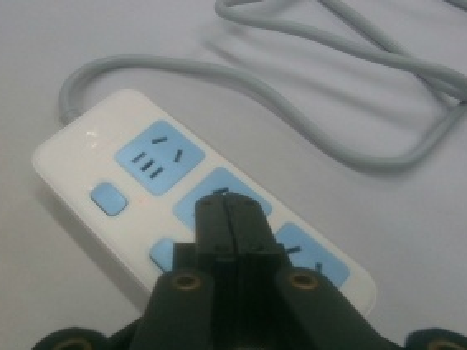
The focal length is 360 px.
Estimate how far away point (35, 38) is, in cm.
26.1
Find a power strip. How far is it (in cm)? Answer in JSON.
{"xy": [126, 165], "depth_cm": 17.7}
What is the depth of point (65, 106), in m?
0.219
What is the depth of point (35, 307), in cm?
17.5
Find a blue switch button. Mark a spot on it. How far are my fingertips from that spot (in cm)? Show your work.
Where the fingertips would meet: pixel (220, 218), depth: about 11.2 cm
Blue switch button: pixel (109, 198), depth: about 16.9 cm
Ahead = object depth - fingertip depth = 16.9 - 11.2 = 5.7 cm
Right of the fingertips: about -4.8 cm
Down from the fingertips: about -0.6 cm
Total distance = sqrt(ahead^2 + right^2 + down^2) = sqrt(5.7^2 + (-4.8)^2 + (-0.6)^2) = 7.5 cm
